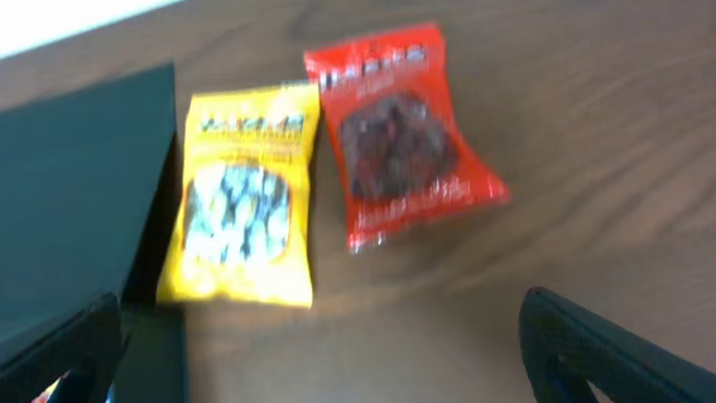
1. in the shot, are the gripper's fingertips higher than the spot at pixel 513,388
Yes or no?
yes
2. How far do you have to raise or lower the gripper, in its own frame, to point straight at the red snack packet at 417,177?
47 millimeters down
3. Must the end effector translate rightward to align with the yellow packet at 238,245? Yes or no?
no
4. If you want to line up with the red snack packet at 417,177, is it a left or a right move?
right
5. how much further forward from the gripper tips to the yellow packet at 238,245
170 millimeters
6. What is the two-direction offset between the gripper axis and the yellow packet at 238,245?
55 millimeters left and 95 millimeters down
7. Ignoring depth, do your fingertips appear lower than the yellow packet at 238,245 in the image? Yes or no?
yes
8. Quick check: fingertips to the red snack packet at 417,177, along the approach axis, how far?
181 millimeters
